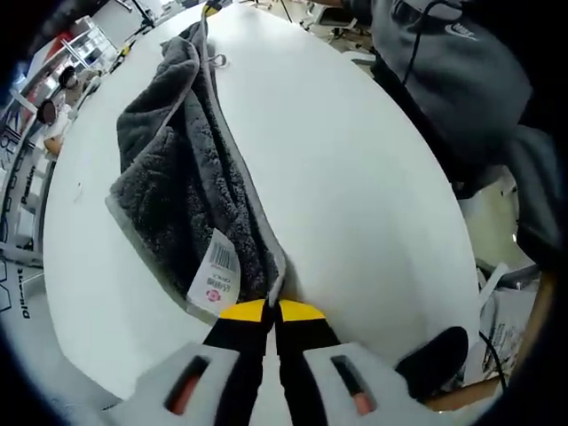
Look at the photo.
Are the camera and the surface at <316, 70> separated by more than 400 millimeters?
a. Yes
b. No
b
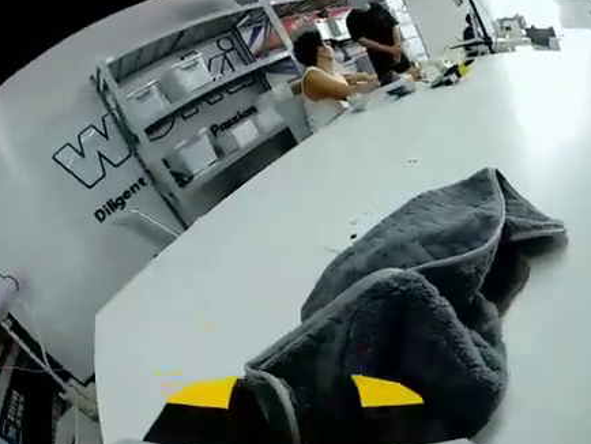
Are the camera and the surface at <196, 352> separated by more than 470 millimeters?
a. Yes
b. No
b
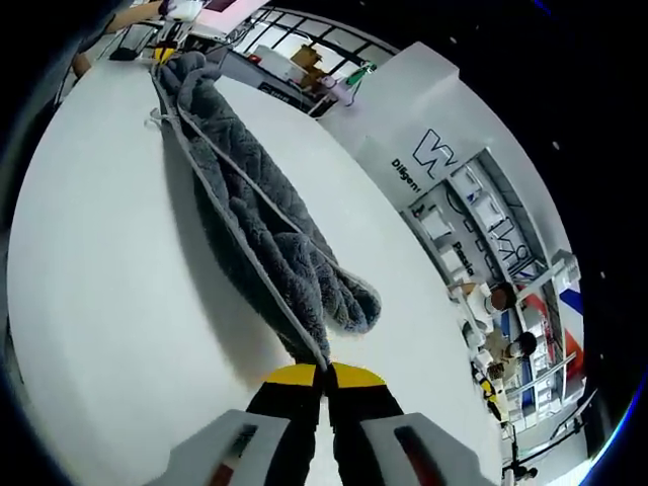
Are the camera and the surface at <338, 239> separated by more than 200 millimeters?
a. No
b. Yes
b
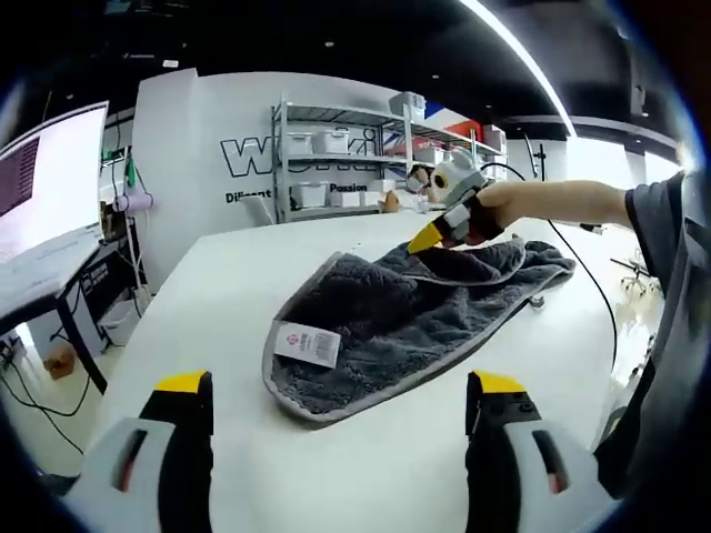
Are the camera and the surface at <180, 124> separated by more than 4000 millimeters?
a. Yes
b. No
b
